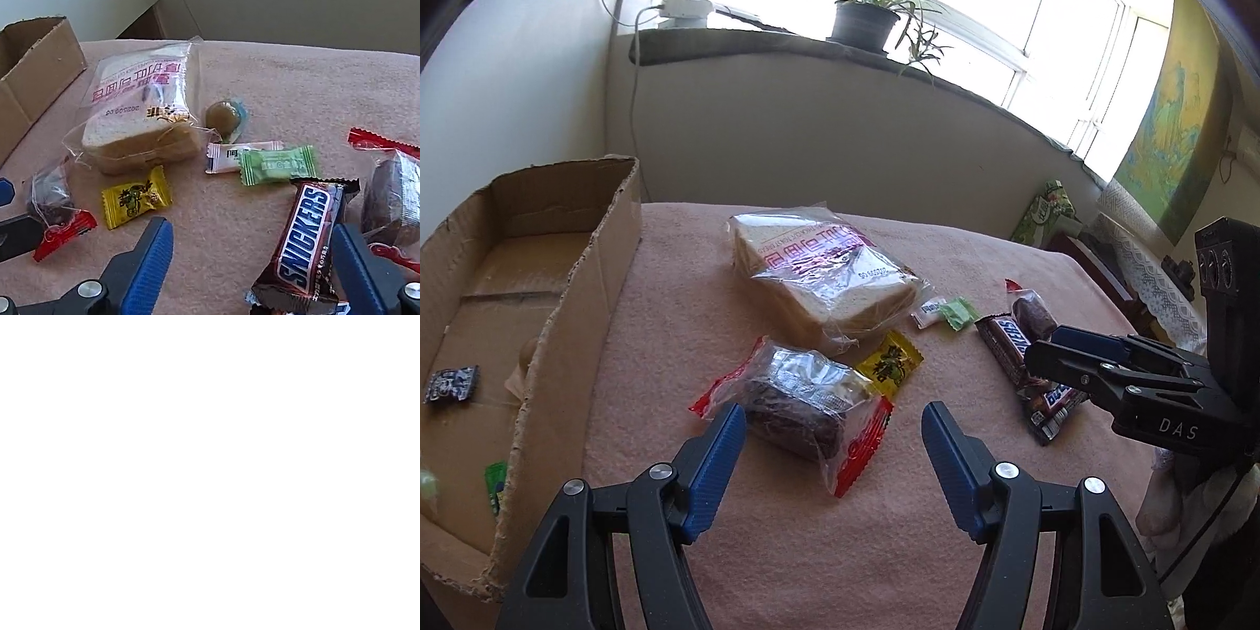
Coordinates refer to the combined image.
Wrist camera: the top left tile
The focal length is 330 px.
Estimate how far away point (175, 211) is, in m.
0.189
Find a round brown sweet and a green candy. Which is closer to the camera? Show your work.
Round brown sweet: pixel (223, 116), depth ≈ 21.6 cm
Green candy: pixel (277, 165), depth ≈ 19.4 cm
Comparison: 19.4 < 21.6
Closer to the camera: green candy
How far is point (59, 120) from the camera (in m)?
0.268
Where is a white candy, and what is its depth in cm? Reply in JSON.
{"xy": [231, 156], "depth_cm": 20.6}
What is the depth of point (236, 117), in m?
0.217
